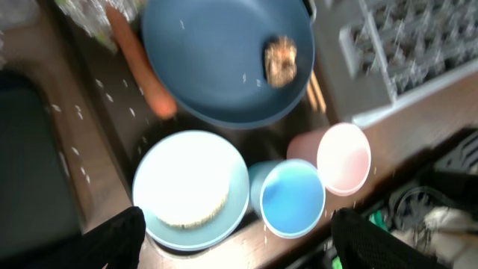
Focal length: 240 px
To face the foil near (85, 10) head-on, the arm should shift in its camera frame up.
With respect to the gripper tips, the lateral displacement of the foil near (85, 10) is 162 millimetres to the left.
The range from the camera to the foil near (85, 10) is 250 millimetres.
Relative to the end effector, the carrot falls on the left.
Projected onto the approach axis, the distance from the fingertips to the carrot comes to 175 millimetres.
